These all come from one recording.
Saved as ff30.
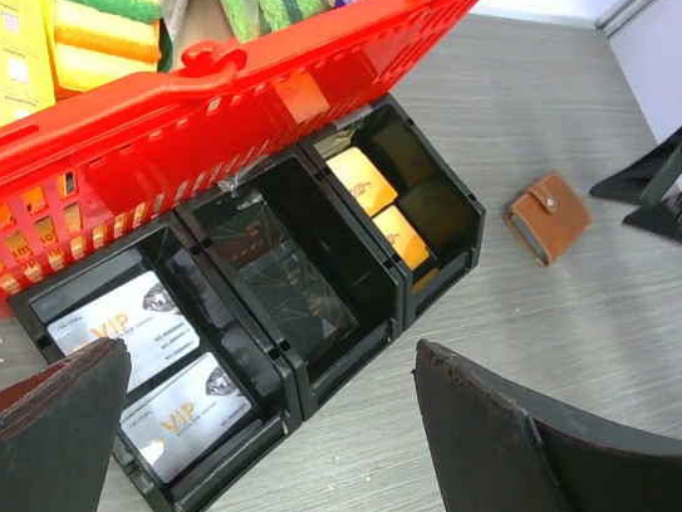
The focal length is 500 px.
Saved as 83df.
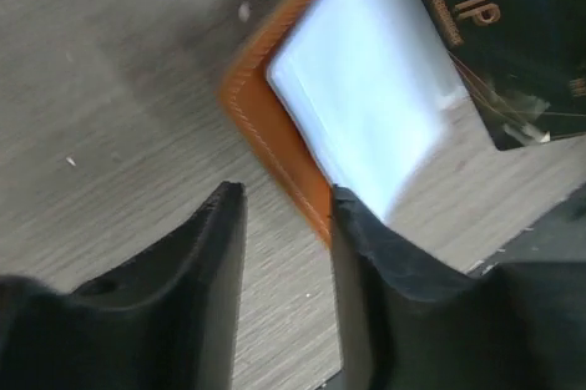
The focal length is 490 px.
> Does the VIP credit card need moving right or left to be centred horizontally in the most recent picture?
left
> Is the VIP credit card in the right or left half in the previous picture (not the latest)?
left
